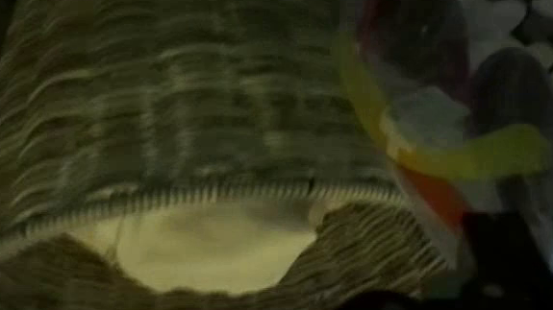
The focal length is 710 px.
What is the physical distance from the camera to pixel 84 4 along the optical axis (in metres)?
0.347

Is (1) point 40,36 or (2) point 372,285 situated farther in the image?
(2) point 372,285

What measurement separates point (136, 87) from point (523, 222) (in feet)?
0.621

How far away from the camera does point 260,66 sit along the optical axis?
30.8cm

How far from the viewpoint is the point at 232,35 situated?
321 millimetres

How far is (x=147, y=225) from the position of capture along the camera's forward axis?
380mm

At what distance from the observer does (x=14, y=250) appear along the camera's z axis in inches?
10.76

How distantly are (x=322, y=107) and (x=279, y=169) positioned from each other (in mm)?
44

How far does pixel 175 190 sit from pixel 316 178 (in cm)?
5.2

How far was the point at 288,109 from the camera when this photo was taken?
291mm

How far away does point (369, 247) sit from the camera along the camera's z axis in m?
0.486

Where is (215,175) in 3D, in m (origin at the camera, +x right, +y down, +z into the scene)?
(-0.022, 0.007, 0.261)

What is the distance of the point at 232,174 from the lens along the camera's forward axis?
26.1cm

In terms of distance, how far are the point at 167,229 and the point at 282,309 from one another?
162mm

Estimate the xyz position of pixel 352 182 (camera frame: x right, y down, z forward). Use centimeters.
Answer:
(2.9, 1.1, 27.0)

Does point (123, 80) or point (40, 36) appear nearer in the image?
point (123, 80)

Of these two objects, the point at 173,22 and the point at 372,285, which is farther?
the point at 372,285

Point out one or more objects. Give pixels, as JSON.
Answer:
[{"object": "clear packet", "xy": [448, 108]}]
